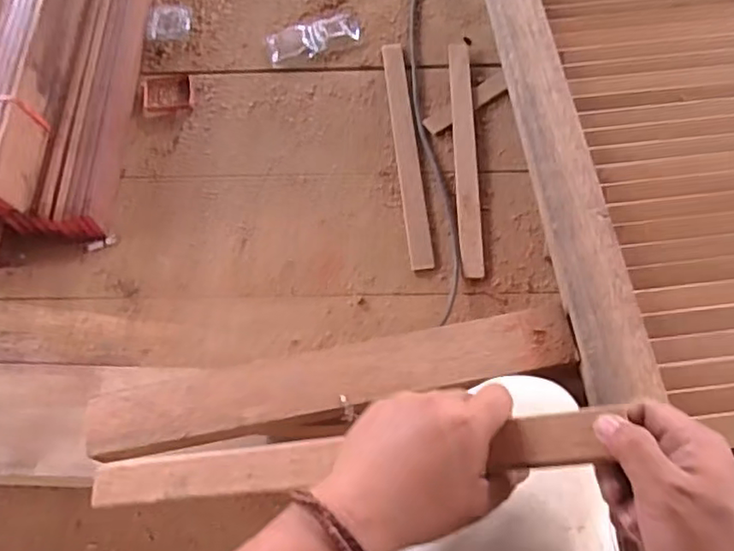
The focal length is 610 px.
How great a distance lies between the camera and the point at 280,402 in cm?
58.5

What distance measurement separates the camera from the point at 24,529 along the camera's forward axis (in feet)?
2.353

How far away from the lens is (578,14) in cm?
75.6

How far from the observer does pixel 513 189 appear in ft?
2.755

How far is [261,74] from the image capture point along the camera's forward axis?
96.8cm

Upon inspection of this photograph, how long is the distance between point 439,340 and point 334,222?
0.324 meters

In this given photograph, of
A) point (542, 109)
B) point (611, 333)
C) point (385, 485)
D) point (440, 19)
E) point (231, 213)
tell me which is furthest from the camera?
point (440, 19)

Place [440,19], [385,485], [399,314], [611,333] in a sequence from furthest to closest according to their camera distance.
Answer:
1. [440,19]
2. [399,314]
3. [611,333]
4. [385,485]

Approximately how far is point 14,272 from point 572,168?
0.737 m

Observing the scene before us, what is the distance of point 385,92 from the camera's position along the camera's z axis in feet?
3.067

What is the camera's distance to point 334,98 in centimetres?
94.2

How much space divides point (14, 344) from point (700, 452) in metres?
0.801

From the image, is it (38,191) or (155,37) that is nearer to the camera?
(38,191)

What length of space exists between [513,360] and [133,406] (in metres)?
0.360

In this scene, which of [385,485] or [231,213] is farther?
[231,213]

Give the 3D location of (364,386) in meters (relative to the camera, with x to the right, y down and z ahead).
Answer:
(-0.002, 0.104, 0.577)

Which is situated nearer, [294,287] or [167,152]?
[294,287]

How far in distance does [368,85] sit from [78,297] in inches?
20.18

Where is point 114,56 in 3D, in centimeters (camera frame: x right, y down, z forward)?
(-37.7, -32.8, 94.7)

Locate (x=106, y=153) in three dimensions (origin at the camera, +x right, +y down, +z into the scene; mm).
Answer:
(-366, -173, 894)

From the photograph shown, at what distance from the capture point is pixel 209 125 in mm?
936

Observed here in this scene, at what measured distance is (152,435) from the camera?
1.928 feet

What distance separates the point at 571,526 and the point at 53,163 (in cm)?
78.1
